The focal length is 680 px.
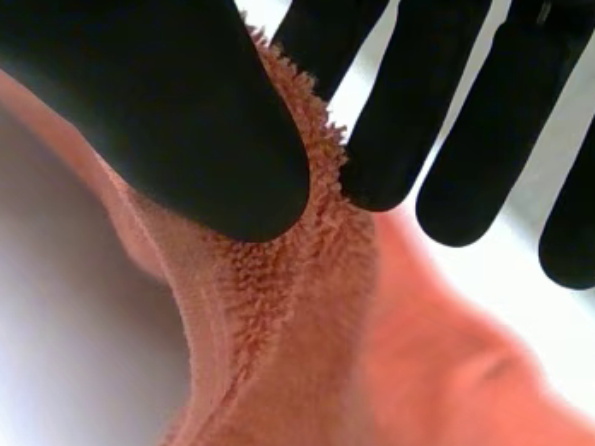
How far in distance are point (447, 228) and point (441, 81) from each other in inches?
1.12

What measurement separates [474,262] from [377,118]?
0.390m

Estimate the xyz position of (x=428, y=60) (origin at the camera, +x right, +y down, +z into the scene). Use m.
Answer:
(0.025, -0.031, 0.129)

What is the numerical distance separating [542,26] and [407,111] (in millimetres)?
29

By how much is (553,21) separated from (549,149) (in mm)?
503

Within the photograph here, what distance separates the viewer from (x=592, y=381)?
46.2 cm

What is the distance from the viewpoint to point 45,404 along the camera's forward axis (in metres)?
0.232

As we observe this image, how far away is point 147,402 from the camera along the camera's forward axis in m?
0.248

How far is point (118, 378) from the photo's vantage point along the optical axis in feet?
0.820

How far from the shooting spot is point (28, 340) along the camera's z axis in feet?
0.808

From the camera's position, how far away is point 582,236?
4.54 inches

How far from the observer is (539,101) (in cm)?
12.6

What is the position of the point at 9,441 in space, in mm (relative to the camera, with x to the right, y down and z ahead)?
(-91, 69, 218)

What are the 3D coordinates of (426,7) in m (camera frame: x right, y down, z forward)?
(0.025, -0.041, 0.129)

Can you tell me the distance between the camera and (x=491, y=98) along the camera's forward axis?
12.7 centimetres

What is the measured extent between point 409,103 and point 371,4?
2.2 centimetres

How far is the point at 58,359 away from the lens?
24.6 centimetres

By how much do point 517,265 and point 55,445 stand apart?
15.94 inches
